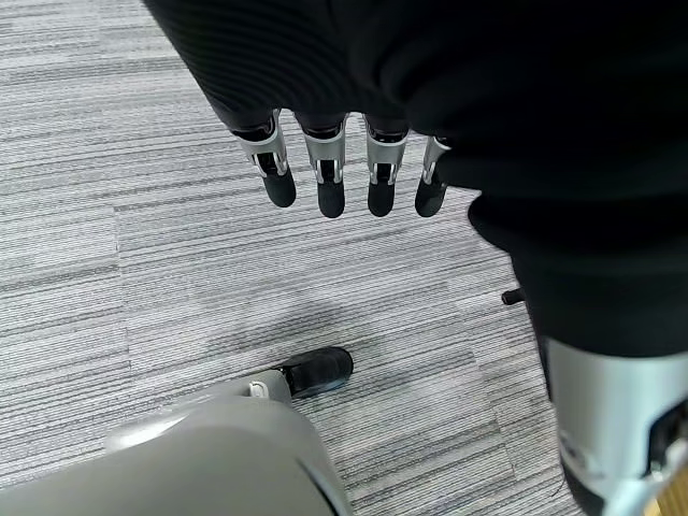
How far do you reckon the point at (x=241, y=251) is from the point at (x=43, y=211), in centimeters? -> Roughly 31.6 centimeters in a straight line.
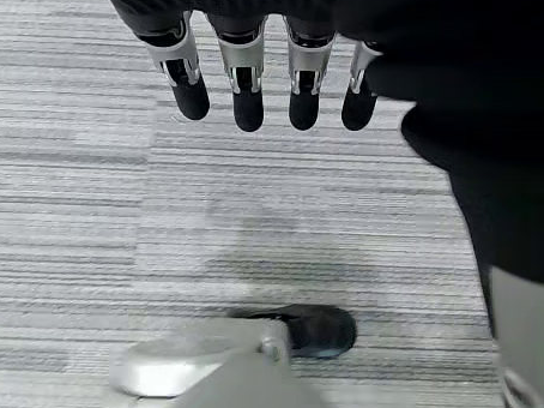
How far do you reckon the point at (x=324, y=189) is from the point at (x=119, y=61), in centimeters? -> Roughly 40.5 centimeters in a straight line.
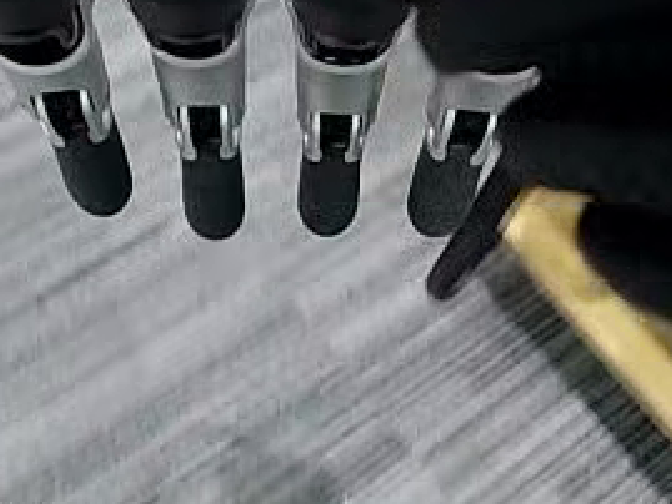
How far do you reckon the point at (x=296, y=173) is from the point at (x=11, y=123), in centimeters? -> Roughly 24.3 centimeters in a straight line.
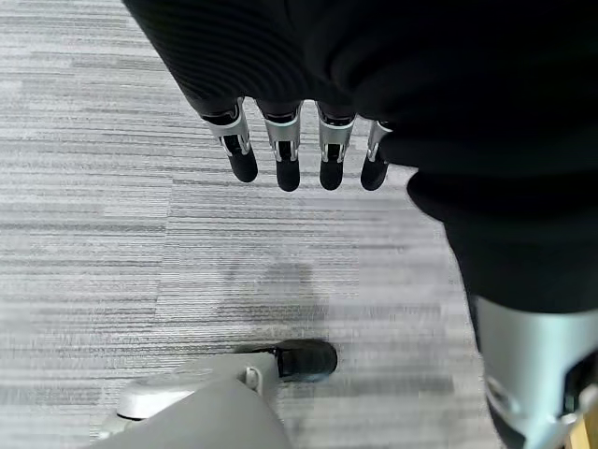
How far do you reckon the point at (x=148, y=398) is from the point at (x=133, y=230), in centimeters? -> Roughly 44.9 centimeters in a straight line.
